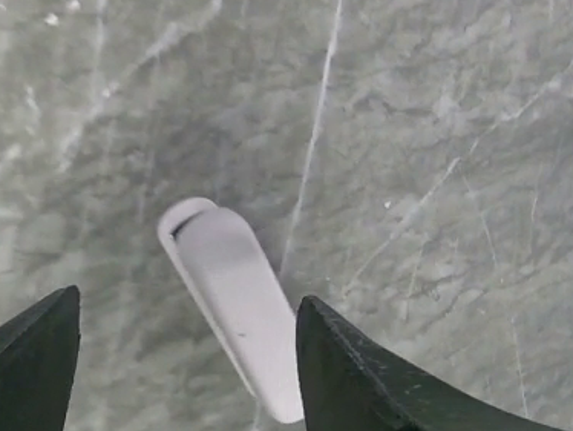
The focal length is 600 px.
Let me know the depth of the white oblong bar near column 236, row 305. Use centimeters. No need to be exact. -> 23 centimeters
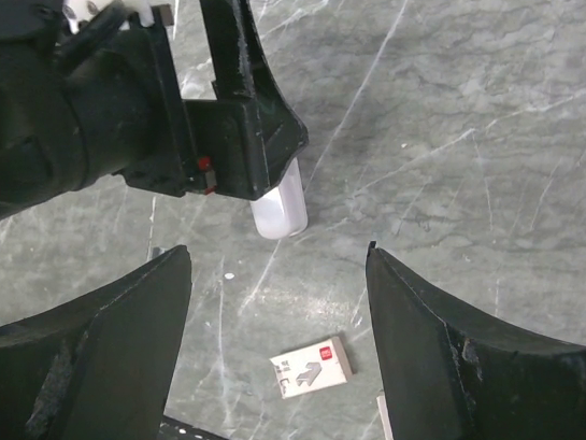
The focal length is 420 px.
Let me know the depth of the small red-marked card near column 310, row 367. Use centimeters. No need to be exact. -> 31 centimeters
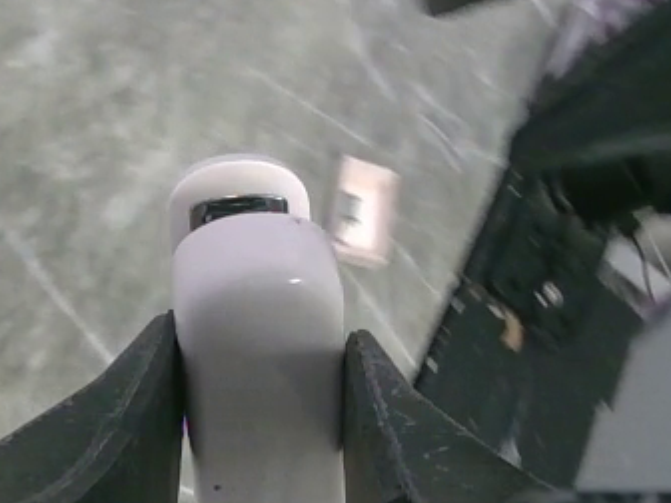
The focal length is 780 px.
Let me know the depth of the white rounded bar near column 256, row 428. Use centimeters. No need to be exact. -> 13 centimeters
